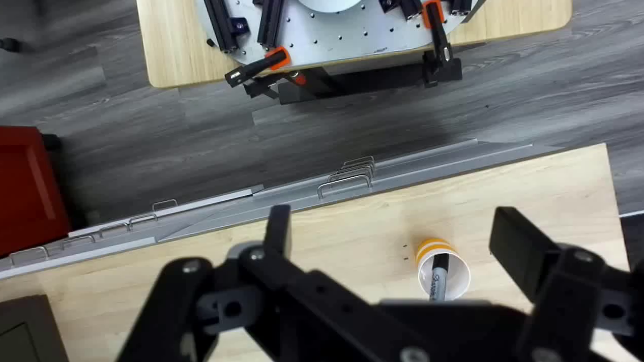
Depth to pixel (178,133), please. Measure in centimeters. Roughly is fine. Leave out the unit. 169
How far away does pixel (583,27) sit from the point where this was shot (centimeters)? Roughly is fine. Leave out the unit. 139
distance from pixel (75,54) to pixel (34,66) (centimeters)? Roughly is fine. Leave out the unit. 23
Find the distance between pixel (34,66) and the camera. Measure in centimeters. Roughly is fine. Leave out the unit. 176
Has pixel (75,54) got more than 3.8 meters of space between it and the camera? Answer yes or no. no
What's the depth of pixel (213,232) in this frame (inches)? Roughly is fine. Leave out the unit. 26
